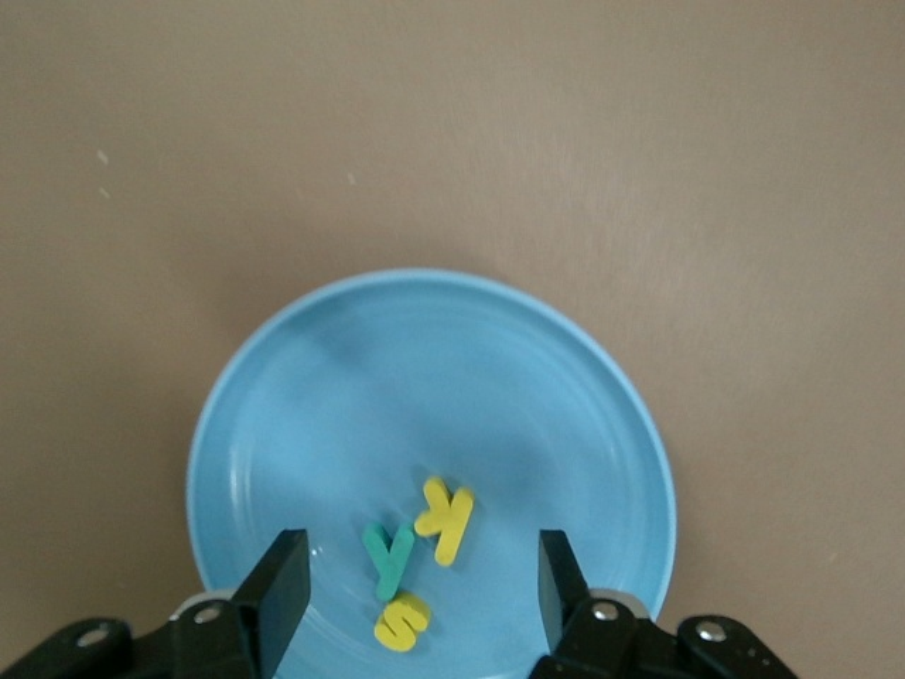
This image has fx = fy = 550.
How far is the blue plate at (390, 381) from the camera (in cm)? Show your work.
Physical span ≈ 19.1 cm
Opposite edges: (188, 474), (669, 474)
Span in the image = 669 - 188 = 481 px
Depth = focal length · physical span / span in the image = 550 · 19.1 / 481 = 21.8 cm
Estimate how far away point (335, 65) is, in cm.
22.9
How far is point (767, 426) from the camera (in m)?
0.224
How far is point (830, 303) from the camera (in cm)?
21.7
